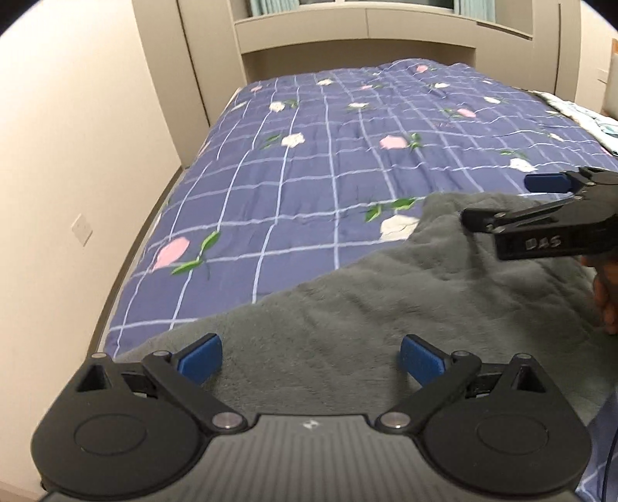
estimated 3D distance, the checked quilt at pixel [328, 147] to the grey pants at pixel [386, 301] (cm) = 31.2
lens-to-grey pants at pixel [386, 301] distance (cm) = 17.7
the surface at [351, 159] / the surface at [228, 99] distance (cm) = 135.0
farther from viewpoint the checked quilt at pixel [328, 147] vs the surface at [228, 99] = surface at [228, 99]
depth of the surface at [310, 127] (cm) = 47.7
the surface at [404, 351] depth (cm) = 13.7
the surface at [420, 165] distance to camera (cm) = 34.5
